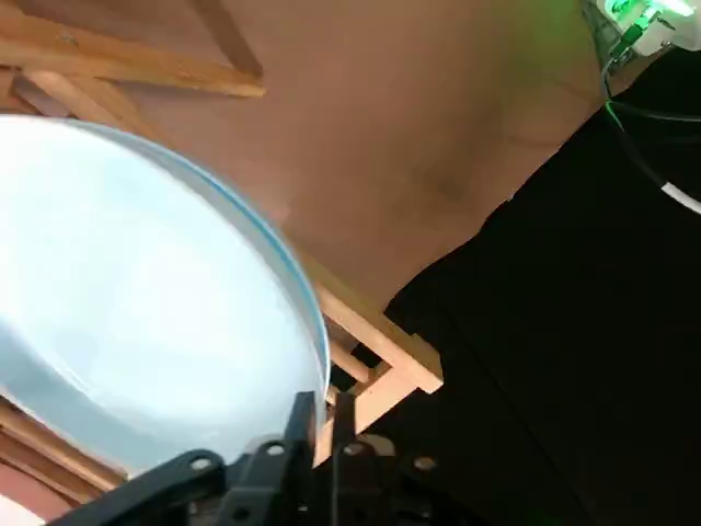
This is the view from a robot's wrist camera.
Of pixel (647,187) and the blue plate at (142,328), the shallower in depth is the blue plate at (142,328).
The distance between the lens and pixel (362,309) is 7.7 inches.
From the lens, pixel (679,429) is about 19.2 inches away.
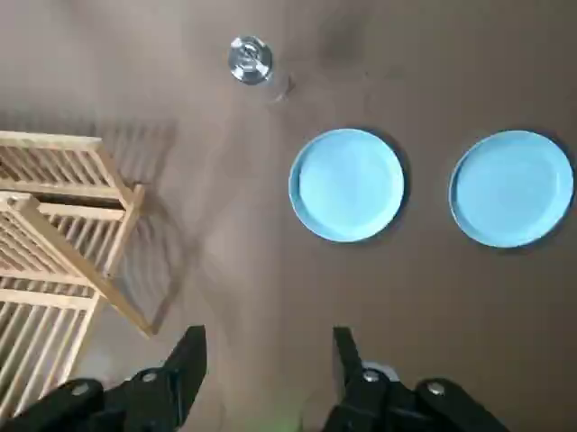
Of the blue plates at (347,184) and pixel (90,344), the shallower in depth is the blue plates at (347,184).
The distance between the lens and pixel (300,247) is 24.3 inches.
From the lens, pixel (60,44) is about 23.6 inches away.
